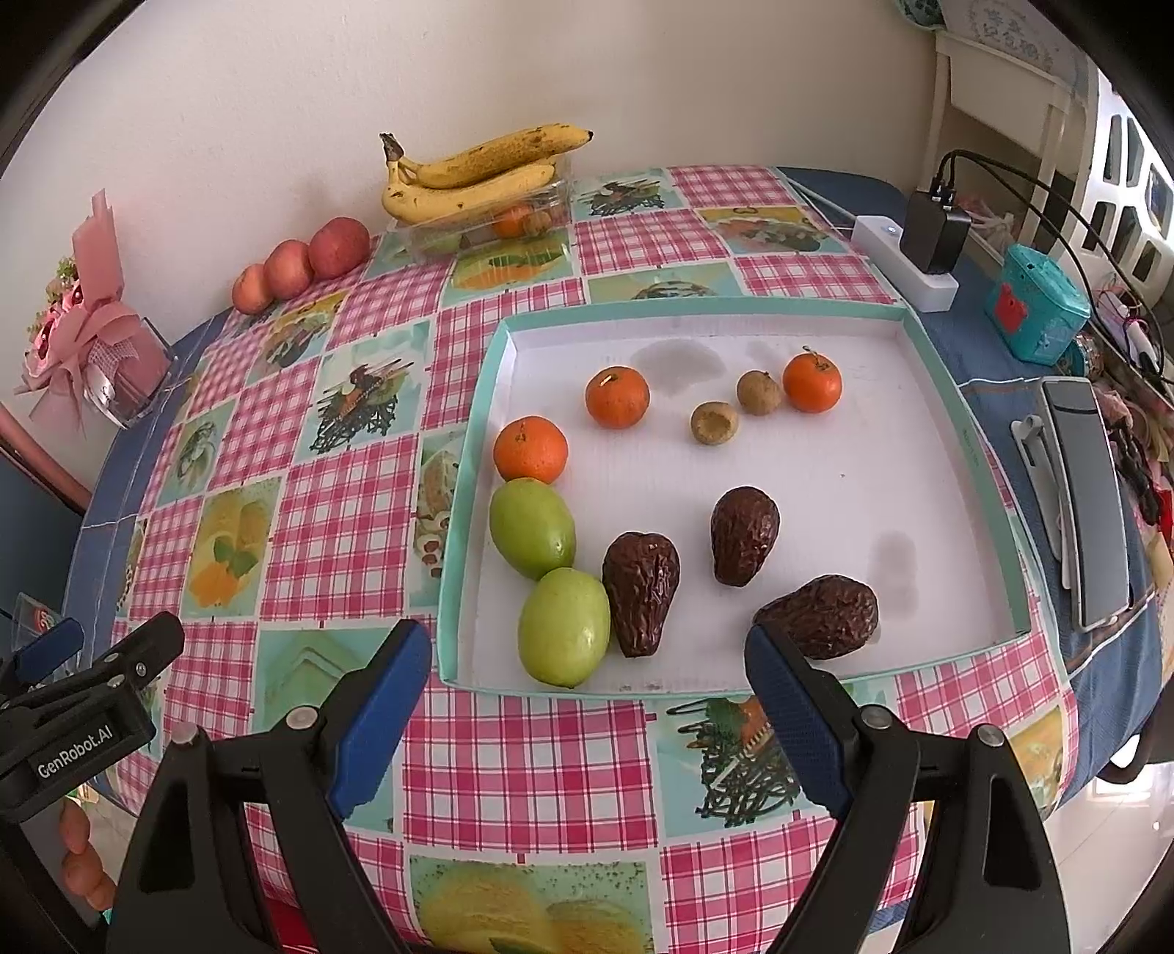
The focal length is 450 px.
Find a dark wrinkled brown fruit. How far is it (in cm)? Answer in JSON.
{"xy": [642, 564], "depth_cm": 19.2}
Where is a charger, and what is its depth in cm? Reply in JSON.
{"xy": [927, 230], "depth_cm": 23.2}
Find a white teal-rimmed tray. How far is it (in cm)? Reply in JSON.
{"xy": [882, 488], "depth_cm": 21.5}
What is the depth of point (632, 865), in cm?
15.0
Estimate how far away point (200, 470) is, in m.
0.333
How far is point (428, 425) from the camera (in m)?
0.292
